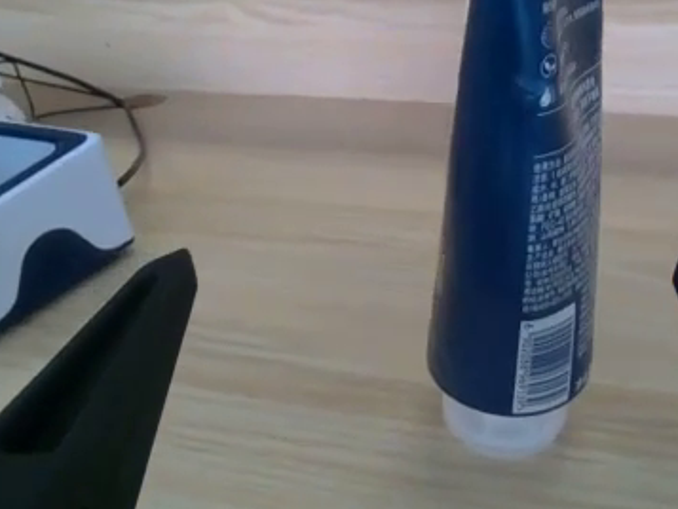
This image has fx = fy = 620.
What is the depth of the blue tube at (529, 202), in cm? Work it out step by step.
Physical size ~ 4.2 cm
Edges: (446, 197), (600, 207)
Size in the image = sqrt((600 - 446)**2 + (207 - 197)**2) = 154 px
Depth = focal length * physical size / size in the image = 620 * 4.2 / 154 = 16.9 cm
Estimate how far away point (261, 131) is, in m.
0.522
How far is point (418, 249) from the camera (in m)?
0.354
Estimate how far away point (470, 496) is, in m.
0.218
